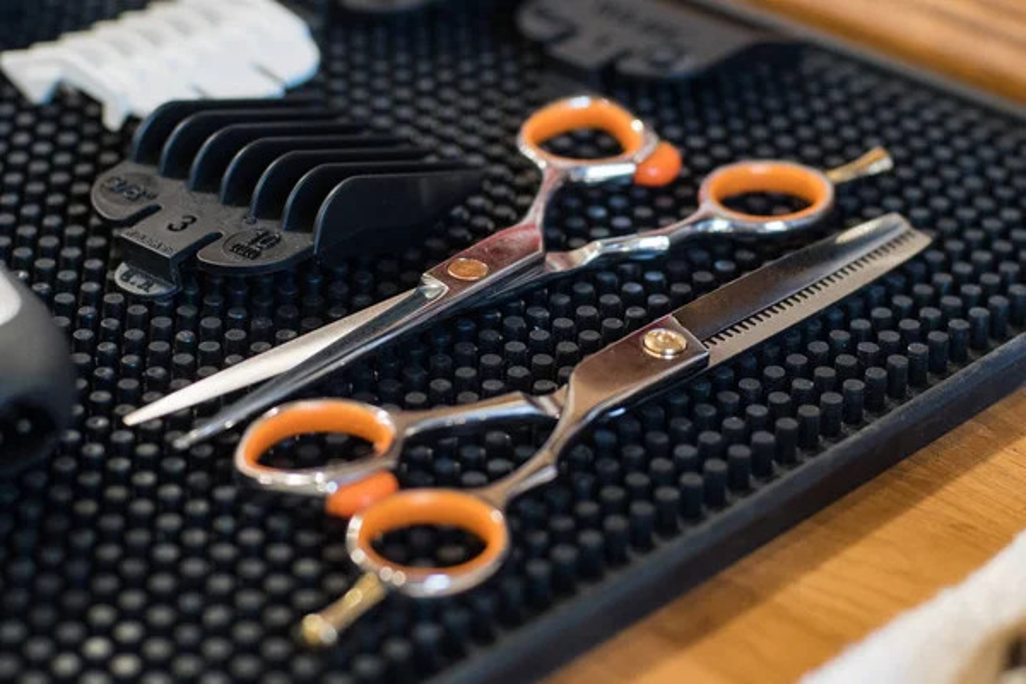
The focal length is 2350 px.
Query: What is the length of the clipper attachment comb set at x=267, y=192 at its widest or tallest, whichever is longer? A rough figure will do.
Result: 7 centimeters
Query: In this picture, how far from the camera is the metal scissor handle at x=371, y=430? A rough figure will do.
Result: 40 centimeters
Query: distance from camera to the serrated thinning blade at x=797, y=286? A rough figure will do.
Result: 44 centimeters
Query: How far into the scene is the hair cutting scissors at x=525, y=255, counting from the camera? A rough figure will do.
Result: 44 centimeters
